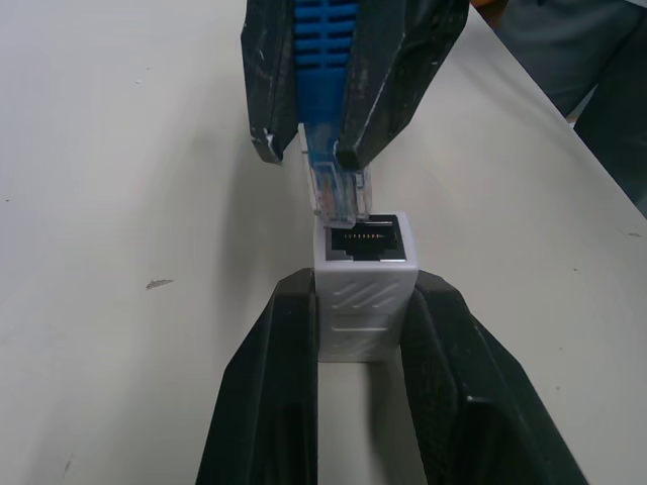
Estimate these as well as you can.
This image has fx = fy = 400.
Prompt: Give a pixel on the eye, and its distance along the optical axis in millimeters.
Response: I can't see the eye here.

Prompt: Check which of the spot at (523, 184) and the spot at (532, 134) is farther from the camera. Answer in a sentence.
Response: For the spot at (523, 184) versus the spot at (532, 134), the deeper object is the spot at (532, 134).

Prompt: How far apart are the spot at (363, 104) and the spot at (561, 353) in real space, point to point? Answer in a sentence.
Response: In the real scene, the spot at (363, 104) and the spot at (561, 353) are separated by 85 mm, point to point.

